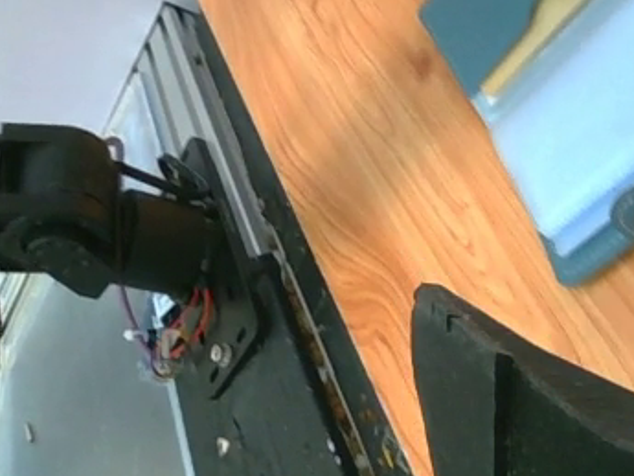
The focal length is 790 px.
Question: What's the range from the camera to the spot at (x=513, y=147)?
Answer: about 31.3 cm

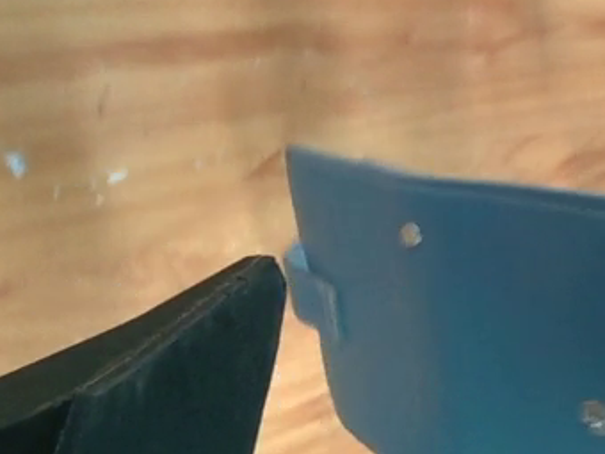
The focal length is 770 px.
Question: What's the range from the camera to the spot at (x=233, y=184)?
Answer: about 41.4 cm

